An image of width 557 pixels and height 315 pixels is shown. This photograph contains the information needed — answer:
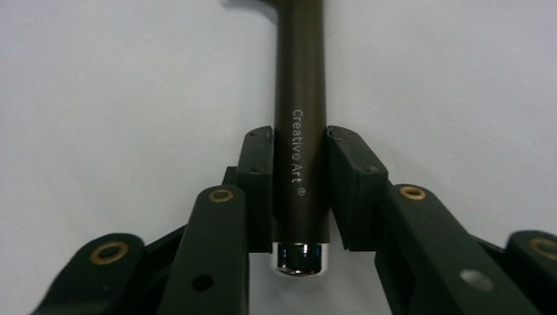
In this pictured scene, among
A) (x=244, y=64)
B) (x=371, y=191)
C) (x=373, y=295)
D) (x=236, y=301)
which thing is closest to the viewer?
(x=236, y=301)

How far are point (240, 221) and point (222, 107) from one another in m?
0.07

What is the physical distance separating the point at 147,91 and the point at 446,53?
123 mm

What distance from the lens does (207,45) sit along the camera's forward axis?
123 millimetres

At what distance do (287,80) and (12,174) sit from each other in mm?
119

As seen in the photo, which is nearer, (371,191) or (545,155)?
(371,191)

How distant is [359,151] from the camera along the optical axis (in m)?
0.08

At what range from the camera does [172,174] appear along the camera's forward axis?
0.11m

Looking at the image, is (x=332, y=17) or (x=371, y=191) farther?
(x=332, y=17)

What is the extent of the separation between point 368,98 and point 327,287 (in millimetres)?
71

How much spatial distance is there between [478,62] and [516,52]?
15 mm

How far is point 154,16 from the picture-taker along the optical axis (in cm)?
12.9

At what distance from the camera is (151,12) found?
13.0 cm

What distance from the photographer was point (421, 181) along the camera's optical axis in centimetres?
10.2

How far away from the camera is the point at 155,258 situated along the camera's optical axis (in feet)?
0.21

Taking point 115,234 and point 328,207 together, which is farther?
point 328,207

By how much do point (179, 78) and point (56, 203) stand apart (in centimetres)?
6.9

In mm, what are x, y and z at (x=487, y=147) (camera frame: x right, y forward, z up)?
(75, 102, 4)

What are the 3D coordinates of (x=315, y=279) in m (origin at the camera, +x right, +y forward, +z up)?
(0.013, 0.097, -0.042)

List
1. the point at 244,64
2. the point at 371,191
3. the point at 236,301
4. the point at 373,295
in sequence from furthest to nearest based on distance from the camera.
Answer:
the point at 244,64 → the point at 373,295 → the point at 371,191 → the point at 236,301

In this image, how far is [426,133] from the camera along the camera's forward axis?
0.11m

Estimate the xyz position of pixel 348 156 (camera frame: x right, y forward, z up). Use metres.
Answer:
(0.019, 0.077, 0.000)

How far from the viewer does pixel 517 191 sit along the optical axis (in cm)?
9.8
